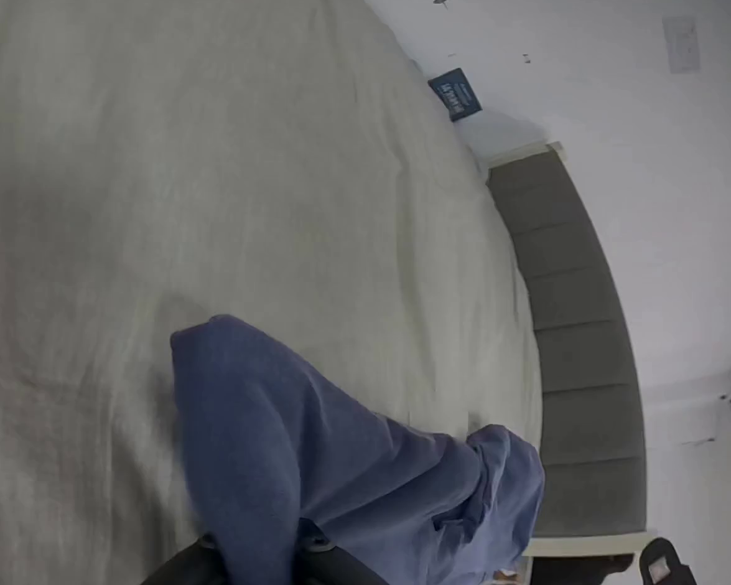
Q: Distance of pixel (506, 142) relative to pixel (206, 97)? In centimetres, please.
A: Approx. 128.6 cm.
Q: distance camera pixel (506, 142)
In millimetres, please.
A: Approx. 1183 mm.
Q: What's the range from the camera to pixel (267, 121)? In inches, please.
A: Approx. 6.5 in.
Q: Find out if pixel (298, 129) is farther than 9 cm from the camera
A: Yes.
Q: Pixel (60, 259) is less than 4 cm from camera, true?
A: No.
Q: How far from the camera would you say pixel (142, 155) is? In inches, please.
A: Approx. 3.9 in.
